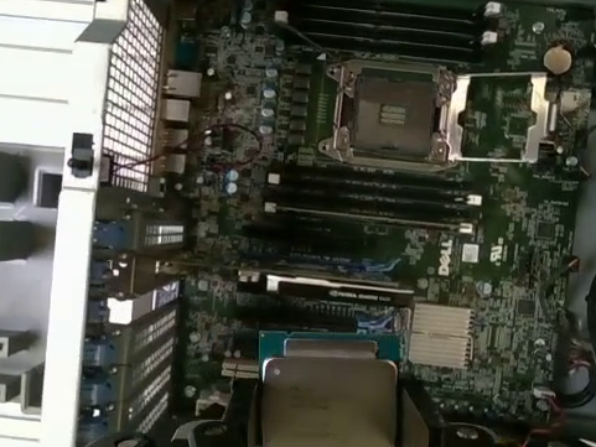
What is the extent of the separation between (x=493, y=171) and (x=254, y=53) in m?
0.196

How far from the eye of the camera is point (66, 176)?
0.706 feet

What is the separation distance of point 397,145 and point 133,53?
7.42 inches

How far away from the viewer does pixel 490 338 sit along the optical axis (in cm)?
36.3

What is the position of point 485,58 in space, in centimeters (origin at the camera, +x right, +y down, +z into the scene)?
(13.7, -12.0, 36.4)

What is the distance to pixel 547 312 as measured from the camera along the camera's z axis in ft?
1.162

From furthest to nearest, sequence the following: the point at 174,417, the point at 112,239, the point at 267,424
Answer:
1. the point at 174,417
2. the point at 112,239
3. the point at 267,424

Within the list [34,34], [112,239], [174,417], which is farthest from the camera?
[34,34]

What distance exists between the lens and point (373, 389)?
0.503 ft

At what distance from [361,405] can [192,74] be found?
0.845ft

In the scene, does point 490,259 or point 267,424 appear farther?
point 490,259

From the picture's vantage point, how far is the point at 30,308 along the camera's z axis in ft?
1.252

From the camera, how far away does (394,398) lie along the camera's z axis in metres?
0.153

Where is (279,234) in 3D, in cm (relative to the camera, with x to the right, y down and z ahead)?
(-1.4, 0.9, 36.3)

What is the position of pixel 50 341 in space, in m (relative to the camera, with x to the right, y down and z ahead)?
(-0.111, 0.053, 0.215)

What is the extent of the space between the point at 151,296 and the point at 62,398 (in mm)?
87

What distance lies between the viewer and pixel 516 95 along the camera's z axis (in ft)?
1.193

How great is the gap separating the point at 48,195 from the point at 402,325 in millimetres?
277

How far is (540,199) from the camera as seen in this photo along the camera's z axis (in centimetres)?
36.4

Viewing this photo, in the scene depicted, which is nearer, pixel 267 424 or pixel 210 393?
pixel 267 424

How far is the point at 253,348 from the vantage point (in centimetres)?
35.9

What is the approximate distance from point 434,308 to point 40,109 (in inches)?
13.50

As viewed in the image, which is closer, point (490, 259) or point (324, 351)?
point (324, 351)
